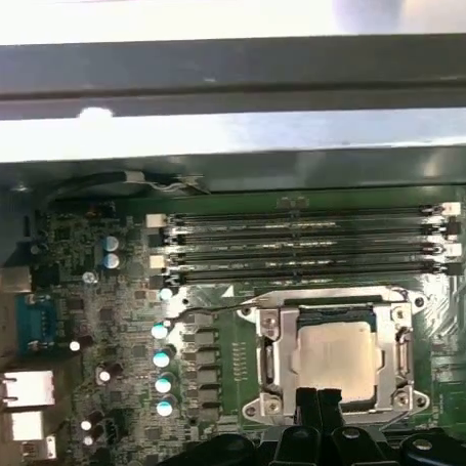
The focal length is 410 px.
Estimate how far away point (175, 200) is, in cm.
21.5
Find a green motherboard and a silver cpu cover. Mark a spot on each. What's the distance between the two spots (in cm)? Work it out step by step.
Green motherboard: pixel (153, 281), depth ≈ 21.1 cm
Silver cpu cover: pixel (357, 356), depth ≈ 21.4 cm
Difference across the image ≈ 11.4 cm
Depth difference = 21.4 - 21.1 = 0.3 cm
Distance = sqrt(difference across the image^2 + depth difference^2) = sqrt(11.4^2 + 0.3^2) = 11.4 cm
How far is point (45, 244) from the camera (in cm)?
21.3
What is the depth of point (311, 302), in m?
0.218
